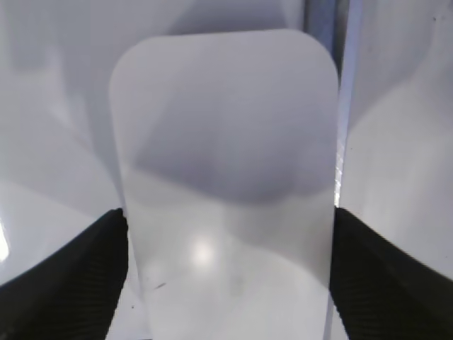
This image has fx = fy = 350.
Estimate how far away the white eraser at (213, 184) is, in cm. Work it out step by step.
Actual size ≈ 6.0 cm
Edges: (122, 184), (333, 184)
Size in pixels = 333 - 122 = 211 px
Depth = focal length * actual size / size in pixels = 350 * 6.0 / 211 = 10.0 cm
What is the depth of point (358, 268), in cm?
9.3
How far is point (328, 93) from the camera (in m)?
0.09
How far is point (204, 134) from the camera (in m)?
0.09
